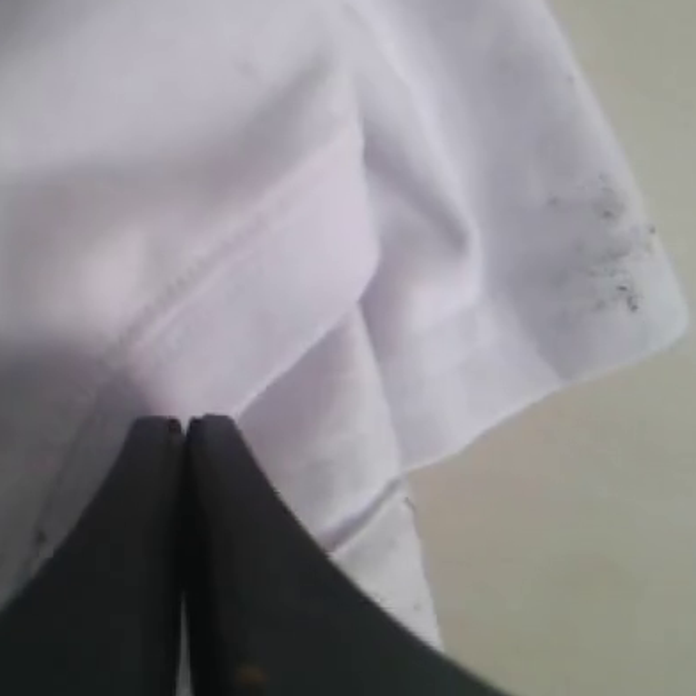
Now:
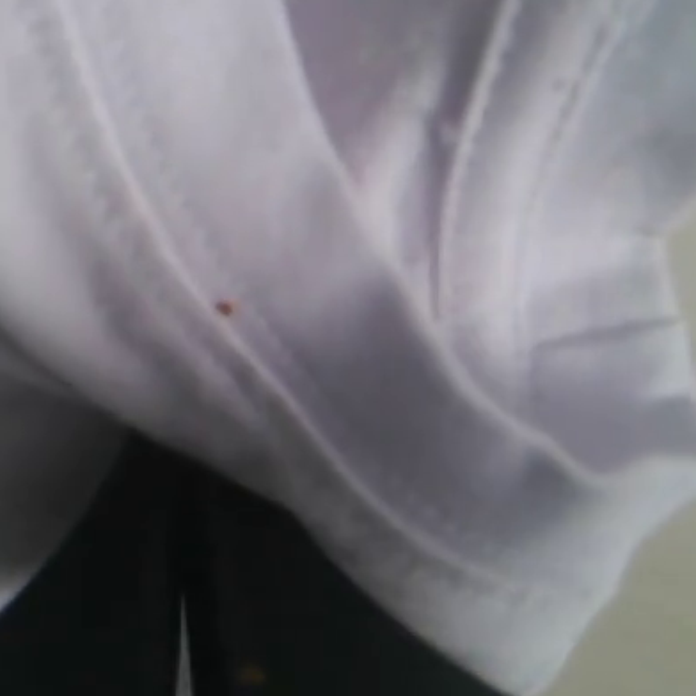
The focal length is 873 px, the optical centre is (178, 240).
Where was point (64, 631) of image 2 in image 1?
on the gripper
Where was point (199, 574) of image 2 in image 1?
on the gripper
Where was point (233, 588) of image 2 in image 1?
on the gripper
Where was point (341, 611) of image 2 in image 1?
on the gripper
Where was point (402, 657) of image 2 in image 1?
on the gripper
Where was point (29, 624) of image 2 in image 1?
on the gripper
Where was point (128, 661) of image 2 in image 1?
on the gripper
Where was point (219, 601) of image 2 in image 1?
on the gripper
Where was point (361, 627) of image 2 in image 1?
on the gripper
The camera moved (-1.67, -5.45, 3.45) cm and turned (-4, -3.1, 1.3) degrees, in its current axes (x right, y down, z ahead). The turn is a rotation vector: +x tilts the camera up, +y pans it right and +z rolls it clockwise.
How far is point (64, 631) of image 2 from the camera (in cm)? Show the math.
In image 1: it moves with the camera, so can't triangulate
Depth by eye ≈ 6.9 cm
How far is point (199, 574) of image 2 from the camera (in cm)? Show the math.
In image 1: it moves with the camera, so can't triangulate
Depth by eye ≈ 9.3 cm
